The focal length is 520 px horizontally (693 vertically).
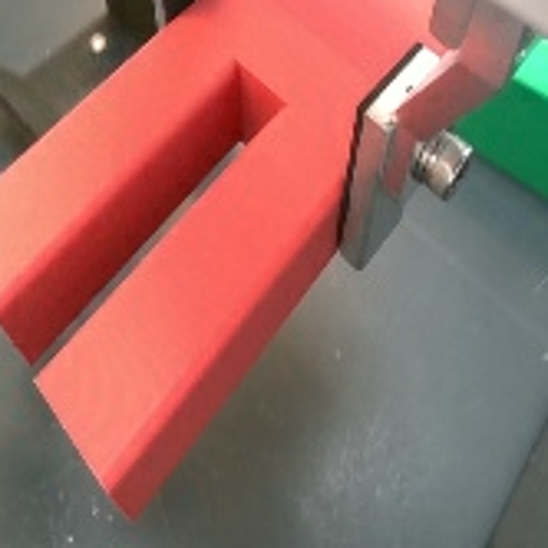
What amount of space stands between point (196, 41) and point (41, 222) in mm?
60

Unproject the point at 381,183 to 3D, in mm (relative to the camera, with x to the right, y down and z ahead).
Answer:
(25, -16, 122)

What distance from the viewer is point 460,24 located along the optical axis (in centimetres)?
10.2

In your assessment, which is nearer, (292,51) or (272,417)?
(292,51)

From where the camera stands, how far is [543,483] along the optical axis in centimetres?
22.7

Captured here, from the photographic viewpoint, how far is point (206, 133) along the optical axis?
15.0 cm

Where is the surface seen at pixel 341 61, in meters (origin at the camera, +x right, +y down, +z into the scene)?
(0.019, -0.045, 0.145)

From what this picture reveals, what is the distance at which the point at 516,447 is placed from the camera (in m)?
0.249

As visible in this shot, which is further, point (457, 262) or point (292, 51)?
point (457, 262)

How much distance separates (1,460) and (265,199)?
0.178m

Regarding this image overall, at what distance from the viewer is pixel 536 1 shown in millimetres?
64

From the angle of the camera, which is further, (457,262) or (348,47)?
(457,262)

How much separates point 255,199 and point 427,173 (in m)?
0.041

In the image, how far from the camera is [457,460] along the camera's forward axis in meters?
0.244

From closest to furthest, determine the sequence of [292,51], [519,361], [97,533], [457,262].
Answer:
[292,51] < [97,533] < [519,361] < [457,262]

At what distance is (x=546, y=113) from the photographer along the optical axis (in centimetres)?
28.0

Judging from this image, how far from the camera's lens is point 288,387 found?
254 mm

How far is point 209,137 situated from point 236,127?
12mm

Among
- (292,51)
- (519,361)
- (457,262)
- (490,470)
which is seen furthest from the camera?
(457,262)

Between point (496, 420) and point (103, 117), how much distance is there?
0.209 metres

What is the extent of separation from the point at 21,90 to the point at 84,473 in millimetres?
175

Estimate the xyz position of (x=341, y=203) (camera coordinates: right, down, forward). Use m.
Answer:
(0.017, -0.014, 0.134)

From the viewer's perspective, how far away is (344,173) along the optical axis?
131mm
